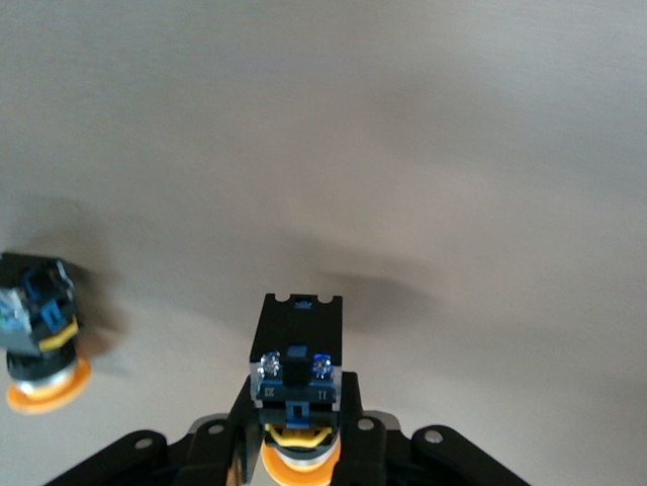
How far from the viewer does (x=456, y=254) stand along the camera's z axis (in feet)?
0.520

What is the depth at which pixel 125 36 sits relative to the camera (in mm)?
134

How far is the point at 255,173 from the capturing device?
0.153 meters

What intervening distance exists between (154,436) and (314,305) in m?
0.064

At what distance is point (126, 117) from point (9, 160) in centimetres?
6.4

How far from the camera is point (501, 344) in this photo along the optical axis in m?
0.179

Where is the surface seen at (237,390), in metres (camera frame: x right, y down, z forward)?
(-0.052, 0.082, 0.225)

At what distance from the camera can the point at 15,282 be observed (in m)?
0.175

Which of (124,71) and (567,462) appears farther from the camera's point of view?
(567,462)

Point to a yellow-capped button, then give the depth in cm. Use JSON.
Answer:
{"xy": [295, 389], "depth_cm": 12.1}

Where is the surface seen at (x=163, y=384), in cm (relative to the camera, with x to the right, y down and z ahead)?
(-9.8, 8.2, 23.4)

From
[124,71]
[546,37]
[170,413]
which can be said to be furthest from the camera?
[170,413]

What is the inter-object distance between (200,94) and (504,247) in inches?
5.06

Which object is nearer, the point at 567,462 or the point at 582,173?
the point at 582,173

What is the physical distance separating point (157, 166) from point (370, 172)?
86 mm

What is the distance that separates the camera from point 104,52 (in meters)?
0.138

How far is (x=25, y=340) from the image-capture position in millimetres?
185

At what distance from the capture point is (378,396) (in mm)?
209
